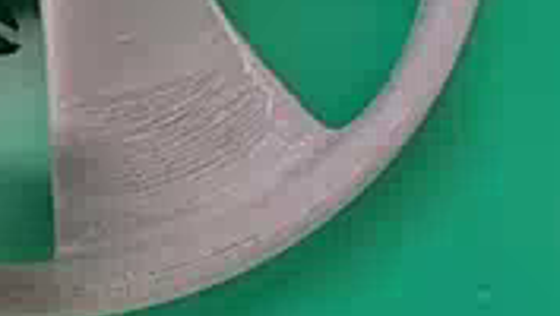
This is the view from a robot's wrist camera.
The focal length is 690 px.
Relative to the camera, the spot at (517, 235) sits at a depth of 0.26 m.
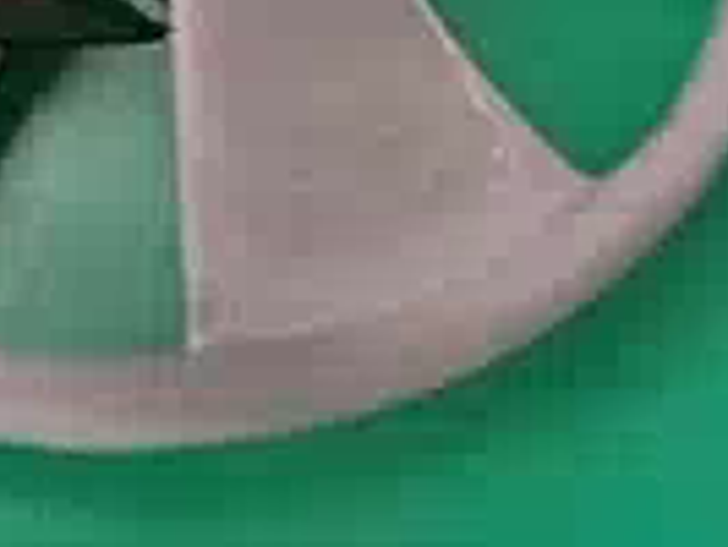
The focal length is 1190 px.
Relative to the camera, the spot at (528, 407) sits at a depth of 0.28 m.
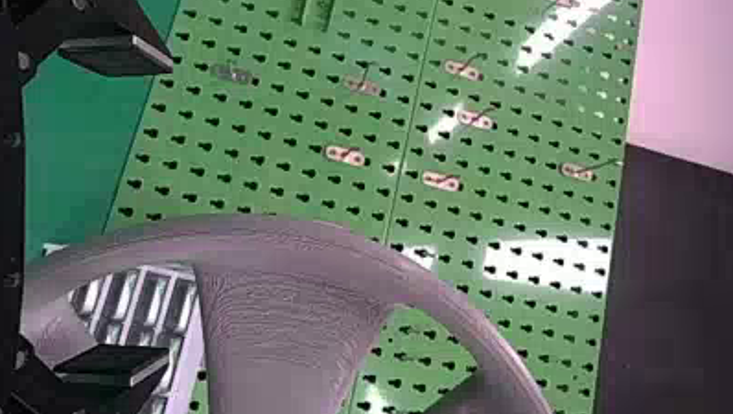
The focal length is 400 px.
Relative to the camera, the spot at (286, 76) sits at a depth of 0.77 m.
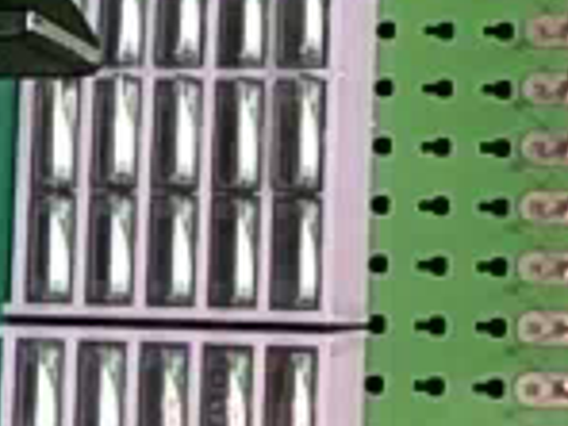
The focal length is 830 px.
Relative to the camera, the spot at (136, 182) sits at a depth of 0.58 m.
